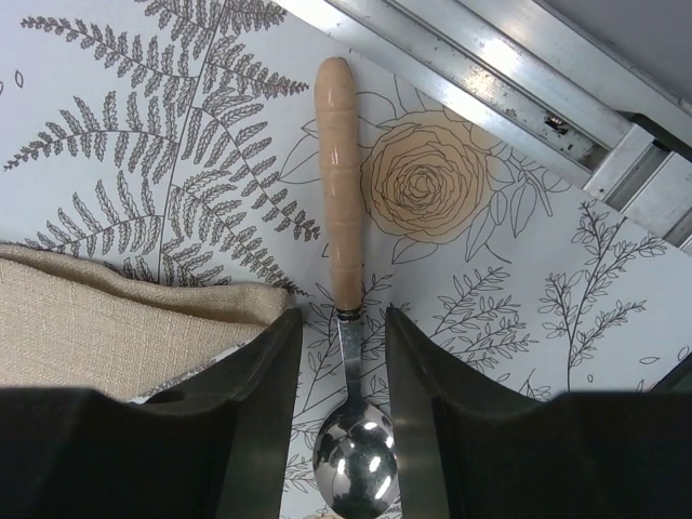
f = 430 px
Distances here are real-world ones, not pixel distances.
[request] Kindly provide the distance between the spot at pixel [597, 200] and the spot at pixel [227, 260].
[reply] 12.2 centimetres
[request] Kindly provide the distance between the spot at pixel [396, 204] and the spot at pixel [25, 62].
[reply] 11.5 centimetres
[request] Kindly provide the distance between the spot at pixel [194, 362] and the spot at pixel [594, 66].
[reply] 16.7 centimetres
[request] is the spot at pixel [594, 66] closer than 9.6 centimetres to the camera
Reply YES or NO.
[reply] NO
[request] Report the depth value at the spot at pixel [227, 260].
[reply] 14.4 centimetres
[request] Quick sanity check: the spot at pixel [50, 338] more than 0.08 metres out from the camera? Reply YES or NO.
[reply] YES
